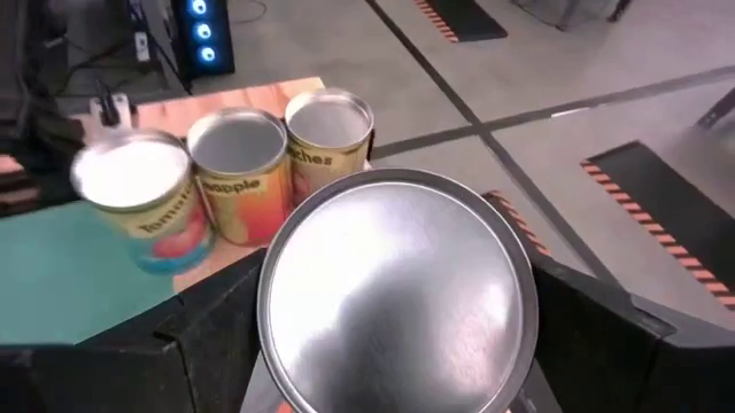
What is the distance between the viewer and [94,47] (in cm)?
172.2

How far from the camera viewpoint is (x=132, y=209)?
22.4 centimetres

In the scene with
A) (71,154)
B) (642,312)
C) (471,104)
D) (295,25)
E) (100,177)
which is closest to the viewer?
(642,312)

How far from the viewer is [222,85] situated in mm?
1914

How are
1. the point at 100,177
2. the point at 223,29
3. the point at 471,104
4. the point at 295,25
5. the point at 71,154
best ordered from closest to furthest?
1. the point at 100,177
2. the point at 71,154
3. the point at 223,29
4. the point at 471,104
5. the point at 295,25

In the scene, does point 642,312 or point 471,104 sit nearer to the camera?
point 642,312

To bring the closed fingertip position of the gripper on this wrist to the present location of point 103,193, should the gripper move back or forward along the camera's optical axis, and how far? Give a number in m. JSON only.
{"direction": "forward", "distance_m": 0.114}

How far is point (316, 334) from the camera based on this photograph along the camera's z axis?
85mm

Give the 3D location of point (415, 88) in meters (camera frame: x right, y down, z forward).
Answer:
(0.279, -0.631, 2.076)

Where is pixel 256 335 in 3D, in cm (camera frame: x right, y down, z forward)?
(-2.7, 3.3, 9.2)

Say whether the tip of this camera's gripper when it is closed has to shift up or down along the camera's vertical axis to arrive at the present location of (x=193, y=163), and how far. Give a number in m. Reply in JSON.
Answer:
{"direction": "up", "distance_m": 0.044}

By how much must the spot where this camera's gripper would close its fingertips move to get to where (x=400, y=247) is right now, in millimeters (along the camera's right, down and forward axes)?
(-2, -7, -18)

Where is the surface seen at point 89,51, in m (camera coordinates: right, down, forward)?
(-1.281, -0.700, 1.708)

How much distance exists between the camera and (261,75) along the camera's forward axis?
2.007 meters

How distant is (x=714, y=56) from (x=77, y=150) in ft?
12.345

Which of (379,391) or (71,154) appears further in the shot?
(71,154)

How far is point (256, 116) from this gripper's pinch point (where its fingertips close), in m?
0.208

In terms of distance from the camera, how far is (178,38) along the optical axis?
1689 mm

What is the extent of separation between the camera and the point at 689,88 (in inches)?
93.94

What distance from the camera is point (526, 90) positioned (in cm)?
218.3

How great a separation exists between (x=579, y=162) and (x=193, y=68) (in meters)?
1.977

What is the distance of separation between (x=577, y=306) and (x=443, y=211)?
0.035 meters

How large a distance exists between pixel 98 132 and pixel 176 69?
3.446ft

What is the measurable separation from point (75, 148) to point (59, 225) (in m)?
0.102

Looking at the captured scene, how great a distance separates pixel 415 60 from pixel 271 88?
178.2cm

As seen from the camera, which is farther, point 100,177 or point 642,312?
point 100,177

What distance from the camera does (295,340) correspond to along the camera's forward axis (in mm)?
84
